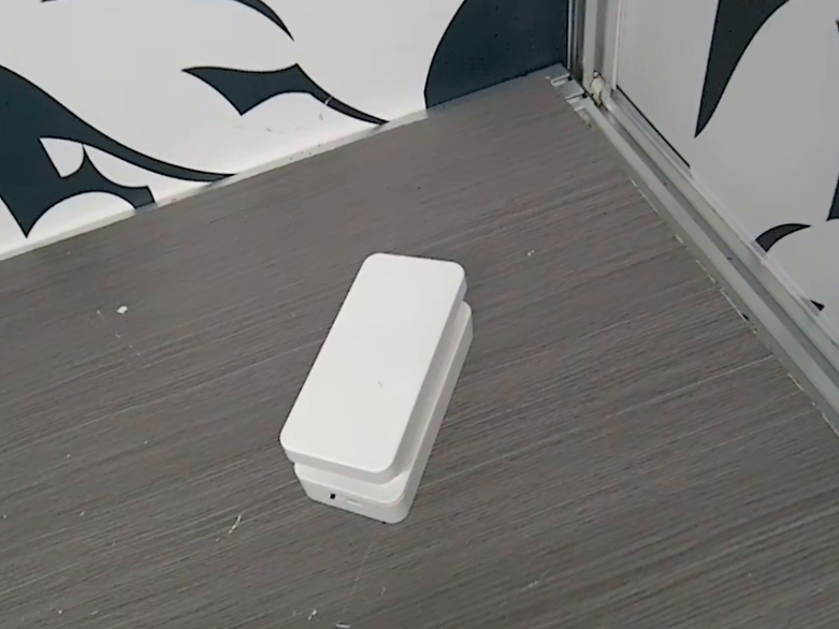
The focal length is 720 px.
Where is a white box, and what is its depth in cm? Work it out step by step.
Location: (374, 397)
Edge pixels: (332, 504), (423, 259)
Apparent span = sqrt((423 - 332)^2 + (504 - 259)^2) = 261 px
True span ≈ 14.5 cm
Depth = focal length * true span / apparent span = 720 * 14.5 / 261 = 40.0 cm
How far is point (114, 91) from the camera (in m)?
0.59
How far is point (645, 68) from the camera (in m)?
0.60
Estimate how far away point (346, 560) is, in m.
0.40
